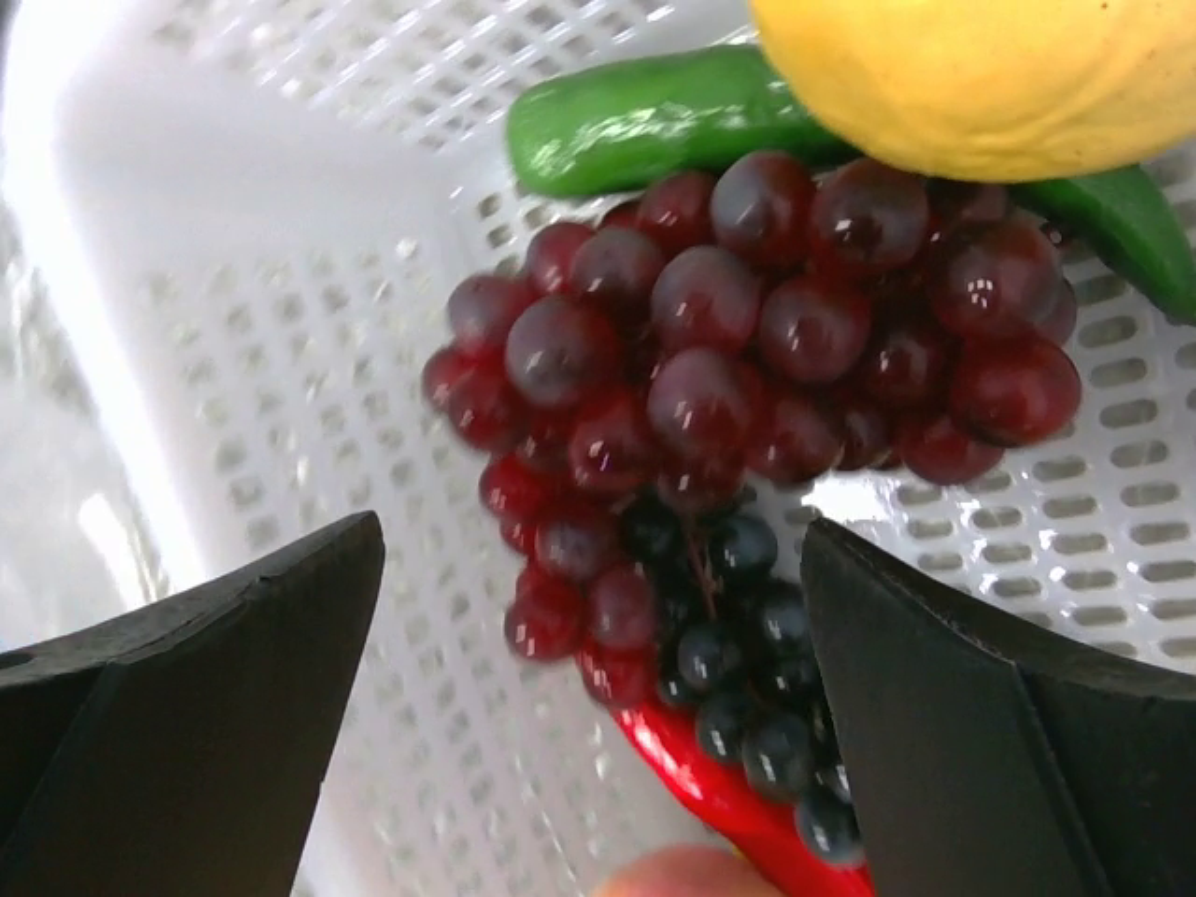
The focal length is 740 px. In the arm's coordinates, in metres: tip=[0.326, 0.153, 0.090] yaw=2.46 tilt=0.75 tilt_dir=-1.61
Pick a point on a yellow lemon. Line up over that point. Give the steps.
Yellow lemon: at (953, 88)
Where the gripper would land: (614, 516)
Offset right in the image ≈ 0.060 m
Offset up in the image ≈ 0.078 m
Image right, in the arm's axes = (cos(yaw), sin(yaw)) = (cos(2.46), sin(2.46)) = (-0.777, 0.630)
Image up, in the arm's axes = (-sin(yaw), cos(yaw)) = (-0.630, -0.777)
Move = offset right × image right + offset up × image up = 0.060 × (-0.777, 0.630) + 0.078 × (-0.630, -0.777) = (-0.096, -0.023) m
Goal = tip + move = (0.326, 0.153) + (-0.096, -0.023) = (0.230, 0.130) m
Distance to move = √((-0.096)² + (-0.023)²) = 0.099 m
Already lined up (within 0.02 m)? 0.099 ≥ 0.02, so no
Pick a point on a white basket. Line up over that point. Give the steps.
White basket: at (255, 187)
Where the gripper would land: (614, 516)
Offset right in the image ≈ -0.101 m
Offset up in the image ≈ 0.070 m
Image right, in the arm's axes = (cos(yaw), sin(yaw)) = (cos(2.46), sin(2.46)) = (-0.777, 0.630)
Image up, in the arm's axes = (-sin(yaw), cos(yaw)) = (-0.630, -0.777)
Move = offset right × image right + offset up × image up = -0.101 × (-0.777, 0.630) + 0.070 × (-0.630, -0.777) = (0.034, -0.118) m
Goal = tip + move = (0.326, 0.153) + (0.034, -0.118) = (0.360, 0.035) m
Distance to move = √(0.034² + (-0.118)²) = 0.123 m
Already lined up (within 0.02 m)? 0.123 ≥ 0.02, so no
